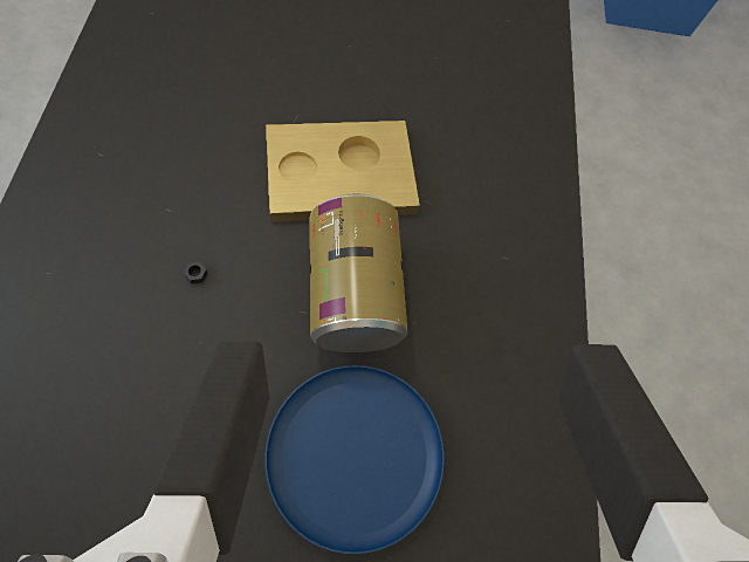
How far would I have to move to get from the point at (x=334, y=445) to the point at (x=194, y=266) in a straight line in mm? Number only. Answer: 188
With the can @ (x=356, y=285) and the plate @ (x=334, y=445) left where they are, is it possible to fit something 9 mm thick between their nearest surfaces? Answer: yes
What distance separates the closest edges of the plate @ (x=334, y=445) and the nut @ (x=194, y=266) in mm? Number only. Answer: 124
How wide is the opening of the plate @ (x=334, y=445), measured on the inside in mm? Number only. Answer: 130
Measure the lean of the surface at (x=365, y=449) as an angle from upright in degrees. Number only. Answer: 90
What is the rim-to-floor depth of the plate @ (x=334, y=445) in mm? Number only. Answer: 12
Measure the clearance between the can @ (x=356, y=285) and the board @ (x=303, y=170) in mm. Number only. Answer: 17
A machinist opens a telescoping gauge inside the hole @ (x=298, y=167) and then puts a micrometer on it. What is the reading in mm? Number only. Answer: 35
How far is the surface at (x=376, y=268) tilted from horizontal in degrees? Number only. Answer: 19
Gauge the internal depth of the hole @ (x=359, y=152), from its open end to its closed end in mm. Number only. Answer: 12
